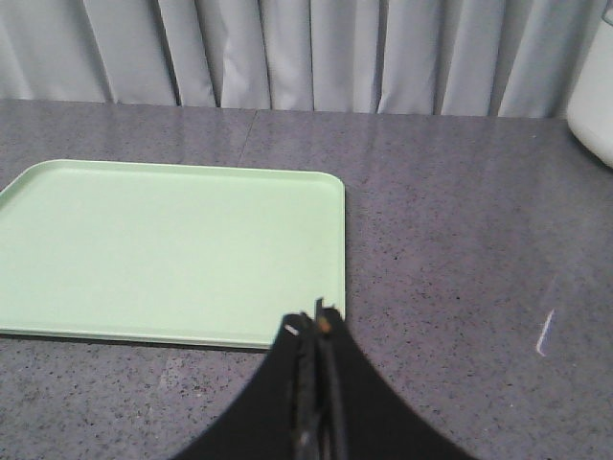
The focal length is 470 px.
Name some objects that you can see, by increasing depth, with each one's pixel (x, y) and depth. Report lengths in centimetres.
- light green tray: [110, 250], 45.5 cm
- white cylindrical object: [590, 105], 59.6 cm
- gray curtain: [500, 57], 69.2 cm

